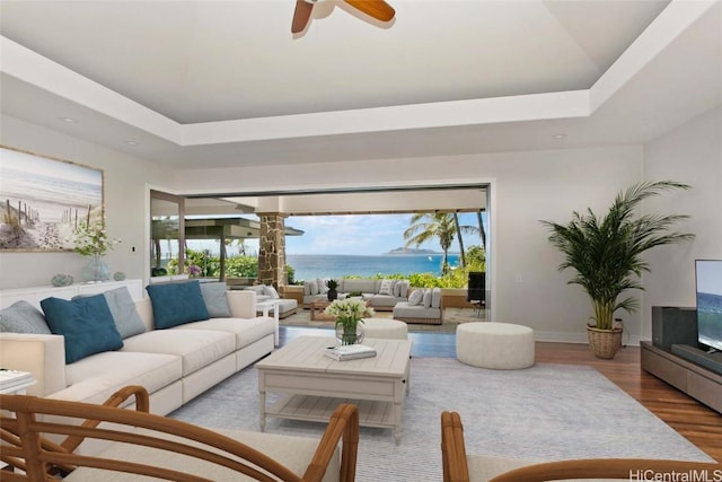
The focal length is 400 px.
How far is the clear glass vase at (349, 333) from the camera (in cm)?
310.5
